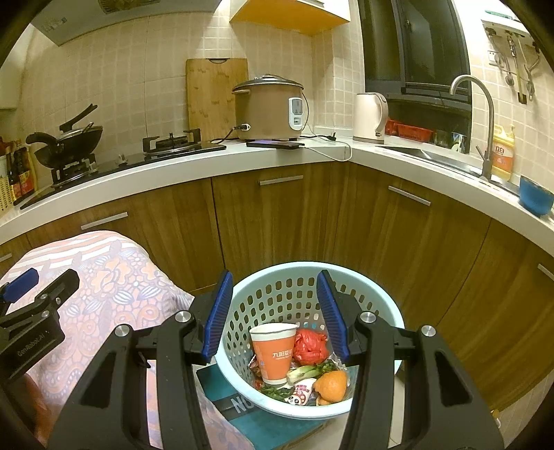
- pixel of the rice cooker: [268, 107]
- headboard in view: no
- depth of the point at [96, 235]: 33.9 centimeters
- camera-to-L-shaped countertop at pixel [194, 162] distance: 45.7 centimeters
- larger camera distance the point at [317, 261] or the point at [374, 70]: the point at [374, 70]
